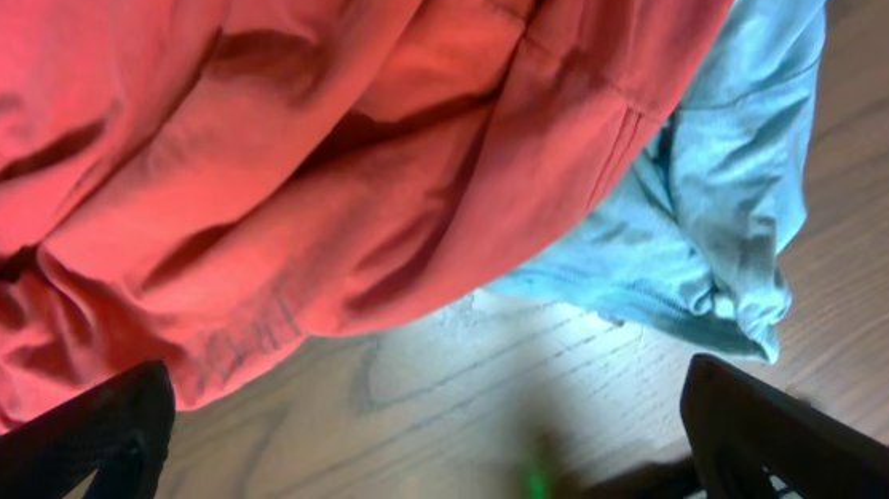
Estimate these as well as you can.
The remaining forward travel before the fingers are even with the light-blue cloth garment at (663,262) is 6.5 inches.
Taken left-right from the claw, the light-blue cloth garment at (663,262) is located 5.0 inches to the right.
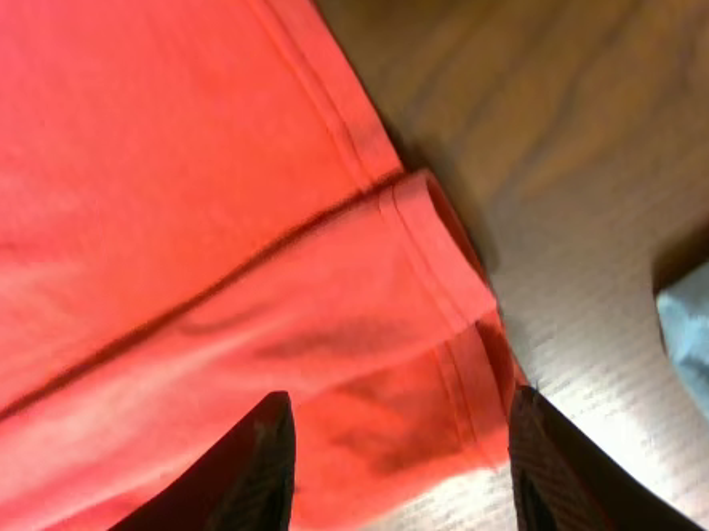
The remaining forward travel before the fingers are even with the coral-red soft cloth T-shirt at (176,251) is 4.4 inches.
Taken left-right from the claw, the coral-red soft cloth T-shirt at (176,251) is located 3.5 inches to the left.
